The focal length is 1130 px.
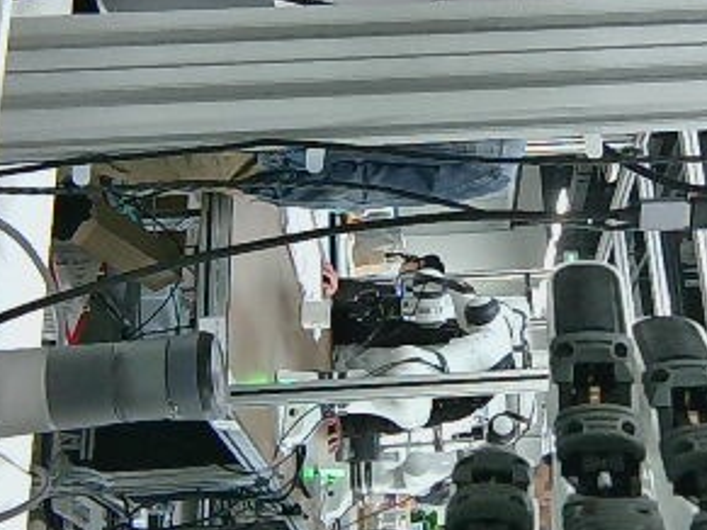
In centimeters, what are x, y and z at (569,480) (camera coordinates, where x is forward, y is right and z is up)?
(20.6, 4.0, -4.0)

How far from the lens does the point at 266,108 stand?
0.501 metres

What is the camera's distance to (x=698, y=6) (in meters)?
0.500

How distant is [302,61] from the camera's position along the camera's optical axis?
502 mm

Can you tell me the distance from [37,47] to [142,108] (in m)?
0.056

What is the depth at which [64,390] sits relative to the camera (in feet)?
3.119

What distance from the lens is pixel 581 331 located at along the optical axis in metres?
0.227

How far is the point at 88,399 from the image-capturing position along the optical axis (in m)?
0.951

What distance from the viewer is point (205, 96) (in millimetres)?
505

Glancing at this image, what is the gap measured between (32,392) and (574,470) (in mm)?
804

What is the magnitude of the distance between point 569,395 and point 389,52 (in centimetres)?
30.8

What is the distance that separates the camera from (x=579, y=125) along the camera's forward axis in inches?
19.69

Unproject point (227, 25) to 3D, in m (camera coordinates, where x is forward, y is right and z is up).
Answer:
(0.512, -0.056, 0.107)

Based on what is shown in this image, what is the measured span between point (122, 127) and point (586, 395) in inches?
12.96

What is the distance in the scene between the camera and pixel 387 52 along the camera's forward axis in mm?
502

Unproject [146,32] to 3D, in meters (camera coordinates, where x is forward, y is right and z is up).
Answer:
(0.513, -0.091, 0.103)
